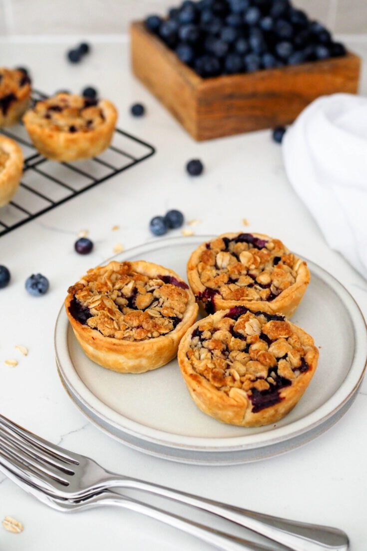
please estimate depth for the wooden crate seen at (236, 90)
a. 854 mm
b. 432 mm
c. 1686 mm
a
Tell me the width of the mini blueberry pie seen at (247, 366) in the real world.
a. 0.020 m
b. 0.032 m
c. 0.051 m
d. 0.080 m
d
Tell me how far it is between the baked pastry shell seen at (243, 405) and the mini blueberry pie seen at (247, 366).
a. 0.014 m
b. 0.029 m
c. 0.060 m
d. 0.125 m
b
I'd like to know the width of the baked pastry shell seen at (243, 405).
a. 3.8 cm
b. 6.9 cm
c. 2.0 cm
b
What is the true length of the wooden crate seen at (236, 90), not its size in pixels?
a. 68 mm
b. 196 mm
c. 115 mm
b
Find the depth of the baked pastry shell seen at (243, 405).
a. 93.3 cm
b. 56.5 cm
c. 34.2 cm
b
